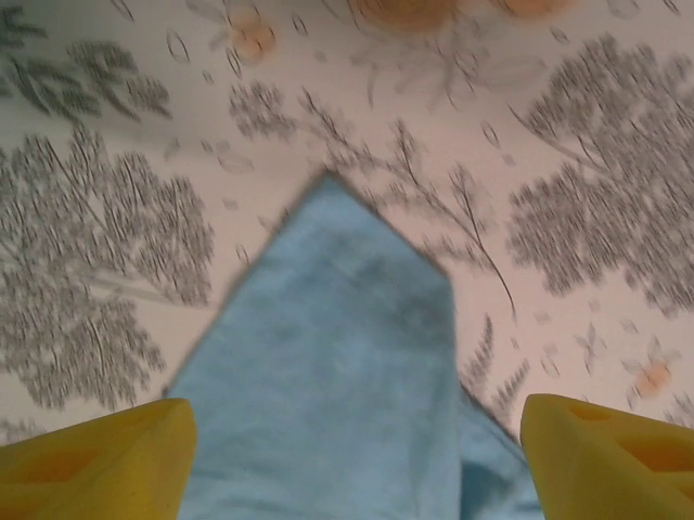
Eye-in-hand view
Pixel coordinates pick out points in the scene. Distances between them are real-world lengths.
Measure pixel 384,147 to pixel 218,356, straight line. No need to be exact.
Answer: 10 cm
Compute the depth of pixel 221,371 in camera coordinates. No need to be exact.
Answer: 16 cm
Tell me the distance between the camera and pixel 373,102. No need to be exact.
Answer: 14 cm
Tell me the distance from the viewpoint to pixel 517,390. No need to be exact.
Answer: 18 cm
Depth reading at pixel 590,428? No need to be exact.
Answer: 7 cm
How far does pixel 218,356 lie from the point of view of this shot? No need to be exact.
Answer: 16 cm
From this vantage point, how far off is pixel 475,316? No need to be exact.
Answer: 17 cm
